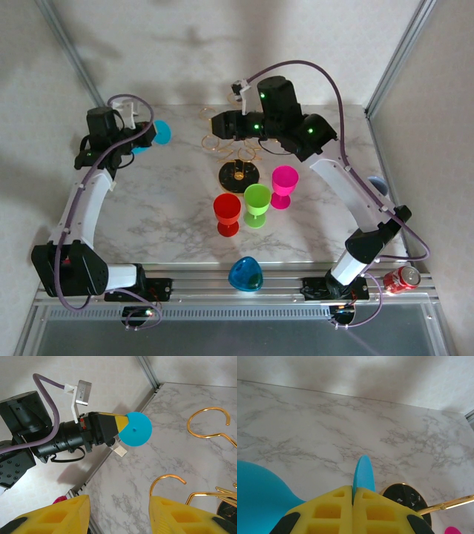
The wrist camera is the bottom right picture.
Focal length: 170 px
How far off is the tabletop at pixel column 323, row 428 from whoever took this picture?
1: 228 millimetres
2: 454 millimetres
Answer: 2
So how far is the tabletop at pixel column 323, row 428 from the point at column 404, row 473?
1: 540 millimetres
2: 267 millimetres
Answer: 2
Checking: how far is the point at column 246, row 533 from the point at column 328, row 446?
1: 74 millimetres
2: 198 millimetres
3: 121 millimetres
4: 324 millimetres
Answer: 4
